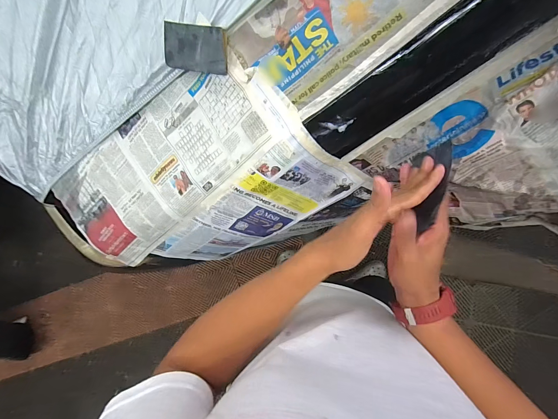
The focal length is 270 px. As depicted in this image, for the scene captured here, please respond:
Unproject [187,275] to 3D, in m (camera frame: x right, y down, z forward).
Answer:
(-0.517, 0.372, 1.528)

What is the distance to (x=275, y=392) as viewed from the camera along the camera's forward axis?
0.24 m

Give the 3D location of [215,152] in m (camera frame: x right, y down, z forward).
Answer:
(-0.125, -0.111, 0.526)

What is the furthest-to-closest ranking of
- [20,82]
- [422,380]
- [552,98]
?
[20,82]
[552,98]
[422,380]

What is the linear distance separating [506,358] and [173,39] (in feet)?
5.92

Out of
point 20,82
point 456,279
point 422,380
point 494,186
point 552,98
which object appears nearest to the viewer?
point 422,380

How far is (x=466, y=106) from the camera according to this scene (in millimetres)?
404

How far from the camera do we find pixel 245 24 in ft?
1.42

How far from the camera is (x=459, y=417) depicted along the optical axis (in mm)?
245

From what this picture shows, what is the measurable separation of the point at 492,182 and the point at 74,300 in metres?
2.01

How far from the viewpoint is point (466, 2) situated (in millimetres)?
310

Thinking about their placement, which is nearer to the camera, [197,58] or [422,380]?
[422,380]

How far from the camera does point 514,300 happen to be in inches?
51.05

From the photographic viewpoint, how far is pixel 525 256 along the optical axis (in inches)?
51.79

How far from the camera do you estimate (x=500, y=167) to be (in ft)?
1.37

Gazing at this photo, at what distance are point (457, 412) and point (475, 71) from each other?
1.310ft

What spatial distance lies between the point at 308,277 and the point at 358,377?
0.11 metres

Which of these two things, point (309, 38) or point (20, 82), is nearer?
point (309, 38)

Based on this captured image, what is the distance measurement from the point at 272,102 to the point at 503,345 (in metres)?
1.60

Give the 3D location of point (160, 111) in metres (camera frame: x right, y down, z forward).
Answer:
(-0.243, -0.201, 0.551)

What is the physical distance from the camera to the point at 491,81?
1.233 ft

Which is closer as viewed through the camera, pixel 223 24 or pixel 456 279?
pixel 223 24

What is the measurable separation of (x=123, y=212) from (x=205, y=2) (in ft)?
1.57
